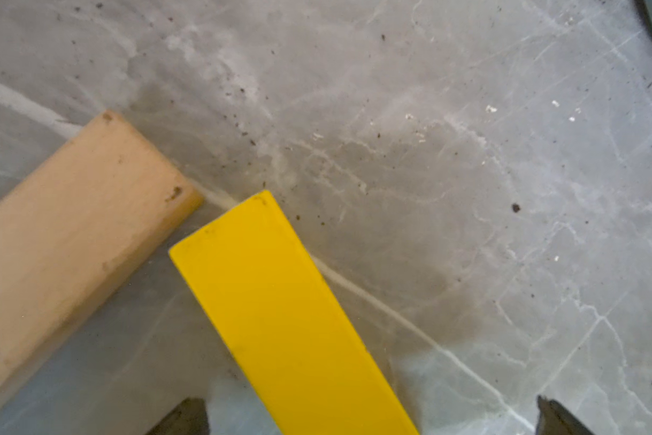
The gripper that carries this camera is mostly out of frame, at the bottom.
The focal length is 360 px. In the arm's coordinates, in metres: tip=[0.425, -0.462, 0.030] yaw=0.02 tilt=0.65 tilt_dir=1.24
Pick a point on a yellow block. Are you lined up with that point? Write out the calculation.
Yellow block: at (298, 356)
Going straight down, the gripper lands at: (360, 413)
Gap right in the image ≈ -0.018 m
Gap up in the image ≈ 0.015 m
Image right, in the arm's axes = (cos(yaw), sin(yaw)) = (cos(0.02), sin(0.02)) = (1.000, 0.020)
Image up, in the arm's axes = (-sin(yaw), cos(yaw)) = (-0.020, 1.000)
Move = gap right · image right + gap up · image up = -0.018 · (1.000, 0.020) + 0.015 · (-0.020, 1.000) = (-0.018, 0.015) m
Target = tip + move = (0.425, -0.462) + (-0.018, 0.015) = (0.407, -0.447) m
Distance to move = √((-0.018)² + 0.015²) = 0.023 m
Lined up (within 0.02 m)? 0.023 ≥ 0.02, so no
